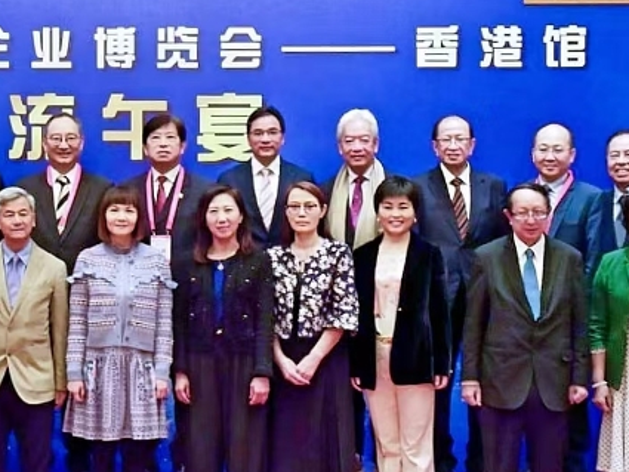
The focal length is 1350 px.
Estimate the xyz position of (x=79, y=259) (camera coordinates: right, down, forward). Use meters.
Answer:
(-0.78, 0.08, 4.43)

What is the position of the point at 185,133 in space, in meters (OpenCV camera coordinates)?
(-0.48, -0.38, 5.00)

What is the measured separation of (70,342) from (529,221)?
156 cm

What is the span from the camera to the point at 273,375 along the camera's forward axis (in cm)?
448

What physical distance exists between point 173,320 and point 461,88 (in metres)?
1.51

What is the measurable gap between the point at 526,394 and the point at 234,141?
4.87 ft

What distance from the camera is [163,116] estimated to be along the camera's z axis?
4715mm

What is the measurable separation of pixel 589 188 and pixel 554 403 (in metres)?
0.88

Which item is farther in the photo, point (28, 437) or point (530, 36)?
point (530, 36)

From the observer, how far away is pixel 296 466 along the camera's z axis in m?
4.49

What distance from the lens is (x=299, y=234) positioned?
4.49 metres

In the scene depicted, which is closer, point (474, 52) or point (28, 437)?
point (28, 437)

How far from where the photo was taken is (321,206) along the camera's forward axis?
14.7 ft

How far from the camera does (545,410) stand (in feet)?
14.9

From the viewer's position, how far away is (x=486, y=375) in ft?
15.0

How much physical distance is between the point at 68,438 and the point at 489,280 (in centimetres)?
156

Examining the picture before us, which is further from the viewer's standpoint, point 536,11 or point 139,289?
point 536,11

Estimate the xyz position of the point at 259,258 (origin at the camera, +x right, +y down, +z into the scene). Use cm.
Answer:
(-18, 7, 444)

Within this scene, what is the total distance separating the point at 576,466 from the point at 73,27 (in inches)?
97.3

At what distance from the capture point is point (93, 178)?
4788 mm

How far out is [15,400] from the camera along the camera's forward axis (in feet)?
14.5
